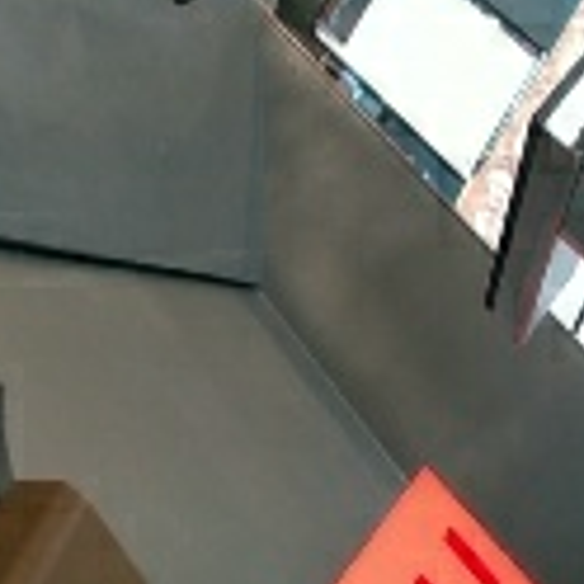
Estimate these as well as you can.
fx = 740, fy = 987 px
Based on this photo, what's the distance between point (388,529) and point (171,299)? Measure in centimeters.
about 22.0 centimeters

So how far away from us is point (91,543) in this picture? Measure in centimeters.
about 16.7 centimeters

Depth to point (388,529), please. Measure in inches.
about 14.7 inches

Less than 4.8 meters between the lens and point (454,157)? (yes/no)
yes

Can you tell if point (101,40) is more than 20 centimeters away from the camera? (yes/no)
yes

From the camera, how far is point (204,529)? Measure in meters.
about 0.368 meters

